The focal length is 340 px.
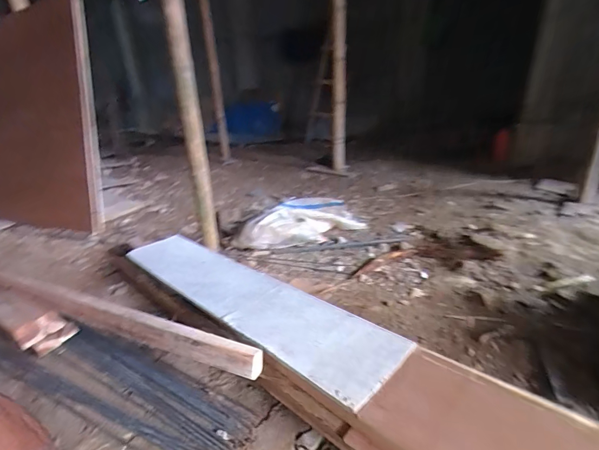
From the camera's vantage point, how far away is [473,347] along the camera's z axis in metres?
0.956

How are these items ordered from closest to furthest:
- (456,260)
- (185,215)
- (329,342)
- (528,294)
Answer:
(329,342), (528,294), (456,260), (185,215)

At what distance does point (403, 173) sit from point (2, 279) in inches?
86.73

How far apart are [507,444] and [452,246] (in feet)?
3.246

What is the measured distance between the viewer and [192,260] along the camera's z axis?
1.292 metres

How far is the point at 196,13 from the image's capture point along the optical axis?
7.490 ft

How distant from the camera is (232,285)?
1.117m

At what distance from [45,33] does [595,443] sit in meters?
2.434

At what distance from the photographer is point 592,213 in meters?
1.569

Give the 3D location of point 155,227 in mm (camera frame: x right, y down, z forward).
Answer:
(-853, 14, 2019)

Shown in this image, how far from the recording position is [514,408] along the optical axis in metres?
0.626

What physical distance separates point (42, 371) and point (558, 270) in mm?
1658

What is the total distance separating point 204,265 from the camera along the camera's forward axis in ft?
4.050

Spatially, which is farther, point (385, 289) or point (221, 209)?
point (221, 209)

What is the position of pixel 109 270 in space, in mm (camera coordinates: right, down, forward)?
(-890, 212, 1601)

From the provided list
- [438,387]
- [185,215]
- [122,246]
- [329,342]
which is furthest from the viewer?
[185,215]

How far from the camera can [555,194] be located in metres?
1.785

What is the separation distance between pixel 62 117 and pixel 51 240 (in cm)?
66.3

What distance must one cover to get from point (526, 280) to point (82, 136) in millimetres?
2153

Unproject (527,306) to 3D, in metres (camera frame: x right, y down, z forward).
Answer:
(0.721, 0.257, 1.078)

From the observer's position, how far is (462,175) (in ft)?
7.237

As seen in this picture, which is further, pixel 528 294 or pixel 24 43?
pixel 24 43
